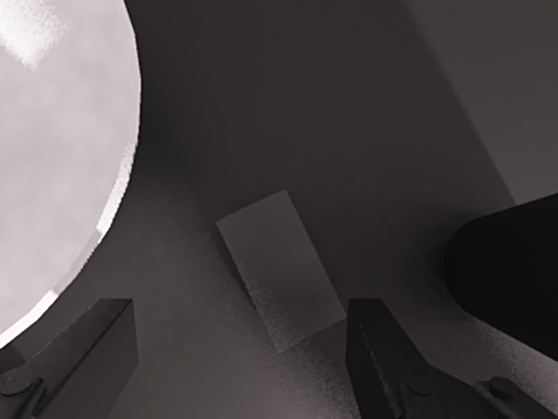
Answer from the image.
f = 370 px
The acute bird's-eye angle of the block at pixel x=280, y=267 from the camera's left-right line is 64 deg.
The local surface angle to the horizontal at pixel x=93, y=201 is 46 deg.
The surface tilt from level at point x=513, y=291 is 84 deg.
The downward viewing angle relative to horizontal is 84 deg.
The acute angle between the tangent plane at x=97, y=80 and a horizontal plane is 43 deg.
